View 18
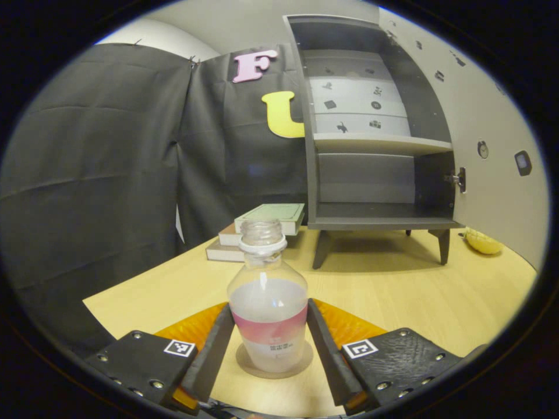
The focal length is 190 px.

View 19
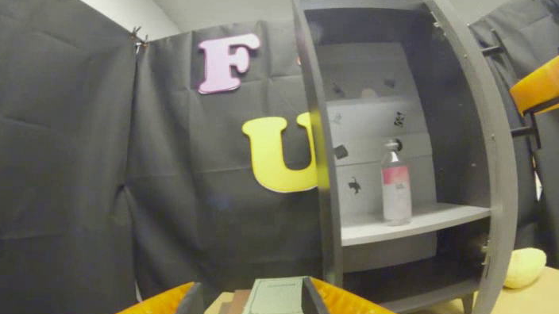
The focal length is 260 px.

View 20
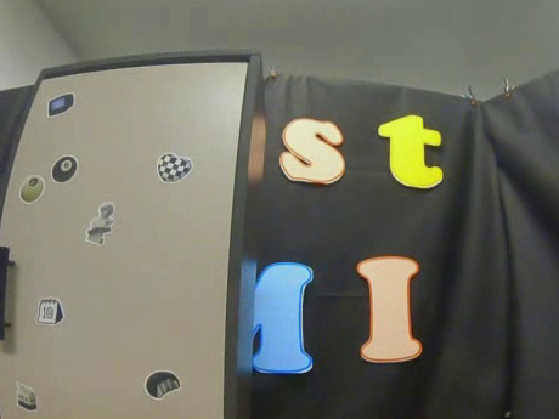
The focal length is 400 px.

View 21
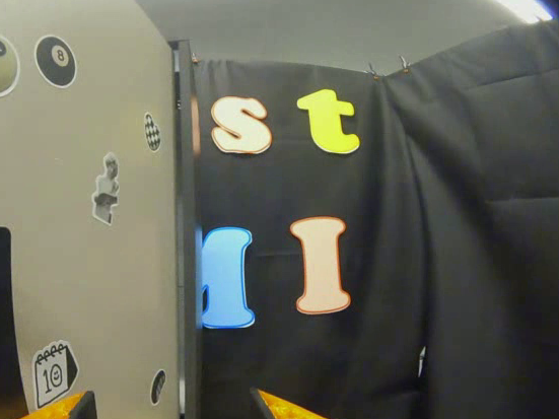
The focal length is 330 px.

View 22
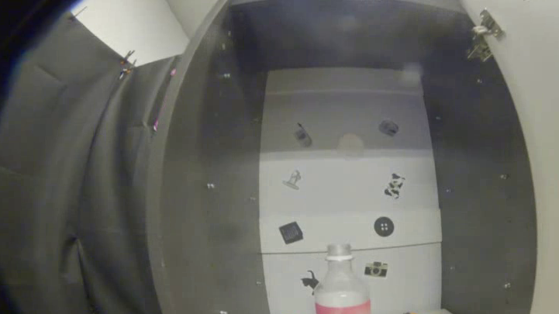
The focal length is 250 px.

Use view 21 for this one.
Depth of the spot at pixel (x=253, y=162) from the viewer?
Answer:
The spot at pixel (x=253, y=162) sits 36.4 inches from the camera.
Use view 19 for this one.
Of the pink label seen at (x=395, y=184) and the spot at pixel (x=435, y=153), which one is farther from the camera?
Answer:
For the spot at pixel (x=435, y=153) versus the pink label seen at (x=395, y=184), the deeper object is the spot at pixel (x=435, y=153).
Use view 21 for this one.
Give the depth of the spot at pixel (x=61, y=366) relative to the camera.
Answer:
The distance between the lens and the spot at pixel (x=61, y=366) is 5.8 inches.
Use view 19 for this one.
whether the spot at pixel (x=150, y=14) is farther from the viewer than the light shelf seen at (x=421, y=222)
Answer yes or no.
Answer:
yes
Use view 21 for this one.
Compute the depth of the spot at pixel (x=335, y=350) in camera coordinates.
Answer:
The distance between the camera and the spot at pixel (x=335, y=350) comes out to 32.4 inches.
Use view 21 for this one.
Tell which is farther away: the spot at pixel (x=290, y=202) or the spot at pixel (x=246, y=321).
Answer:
Between the spot at pixel (x=290, y=202) and the spot at pixel (x=246, y=321), the more distant from the lens is the spot at pixel (x=290, y=202).
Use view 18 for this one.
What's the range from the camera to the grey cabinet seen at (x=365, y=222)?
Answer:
The grey cabinet seen at (x=365, y=222) lies at roughly 14.4 inches from the camera.
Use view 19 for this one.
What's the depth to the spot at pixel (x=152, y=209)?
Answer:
The distance from the camera to the spot at pixel (x=152, y=209) is 38.4 inches.
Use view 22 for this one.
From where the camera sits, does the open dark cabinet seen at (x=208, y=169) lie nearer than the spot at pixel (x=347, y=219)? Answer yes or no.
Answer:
yes
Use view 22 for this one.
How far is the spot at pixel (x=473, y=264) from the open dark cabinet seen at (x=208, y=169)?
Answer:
The distance of the spot at pixel (x=473, y=264) from the open dark cabinet seen at (x=208, y=169) is about 17.0 inches.
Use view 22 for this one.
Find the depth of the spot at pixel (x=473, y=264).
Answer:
Measured from the camera, the spot at pixel (x=473, y=264) is 10.6 inches away.
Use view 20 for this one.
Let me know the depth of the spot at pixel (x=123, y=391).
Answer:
The spot at pixel (x=123, y=391) lies at roughly 15.9 inches from the camera.
